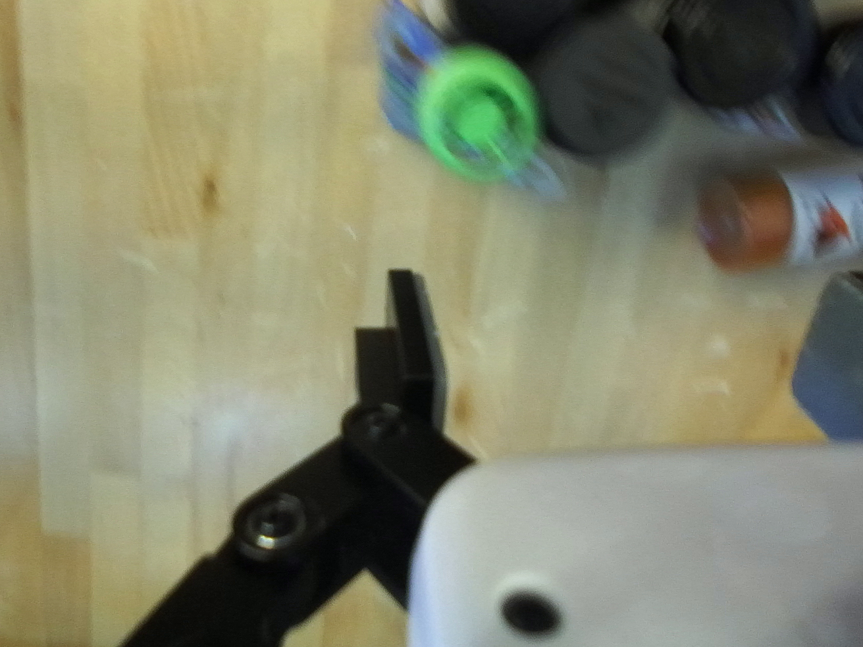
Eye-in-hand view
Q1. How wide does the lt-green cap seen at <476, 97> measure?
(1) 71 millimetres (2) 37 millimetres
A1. (2) 37 millimetres

